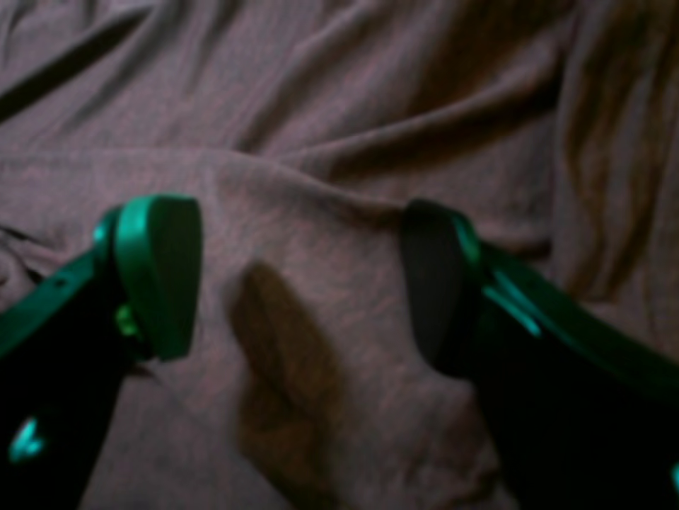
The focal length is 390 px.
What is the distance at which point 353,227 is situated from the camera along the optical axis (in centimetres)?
13.2

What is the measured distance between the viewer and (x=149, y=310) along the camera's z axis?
0.076 m

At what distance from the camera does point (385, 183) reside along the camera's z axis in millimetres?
130

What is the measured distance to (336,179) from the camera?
13.4 centimetres

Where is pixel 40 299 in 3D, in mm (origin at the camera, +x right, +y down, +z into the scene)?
(-52, 8, 62)

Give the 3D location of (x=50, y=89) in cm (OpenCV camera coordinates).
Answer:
(-16.3, -9.3, 20.3)

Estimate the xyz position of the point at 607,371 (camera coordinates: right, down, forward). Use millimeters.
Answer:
(35, 15, 54)

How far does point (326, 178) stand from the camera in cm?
13.4

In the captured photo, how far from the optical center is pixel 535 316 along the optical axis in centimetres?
6.5

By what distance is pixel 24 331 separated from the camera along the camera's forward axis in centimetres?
5.5

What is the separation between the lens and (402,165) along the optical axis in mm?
129

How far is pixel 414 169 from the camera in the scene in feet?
0.420
